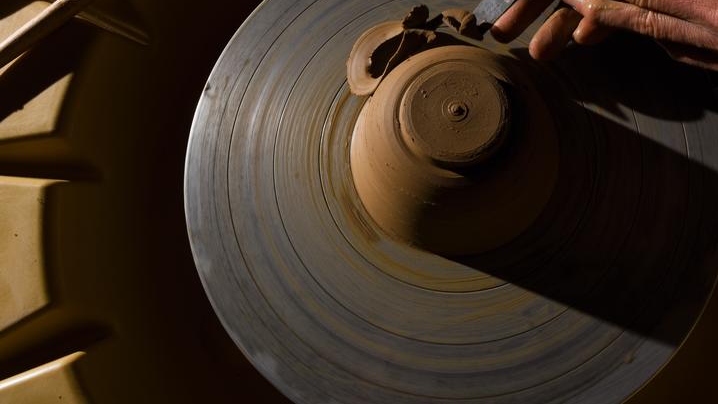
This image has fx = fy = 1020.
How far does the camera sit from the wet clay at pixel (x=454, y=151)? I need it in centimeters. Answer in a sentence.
In camera coordinates, the wet clay at pixel (x=454, y=151) has a depth of 51.6cm.
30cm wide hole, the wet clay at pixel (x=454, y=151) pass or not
Yes.
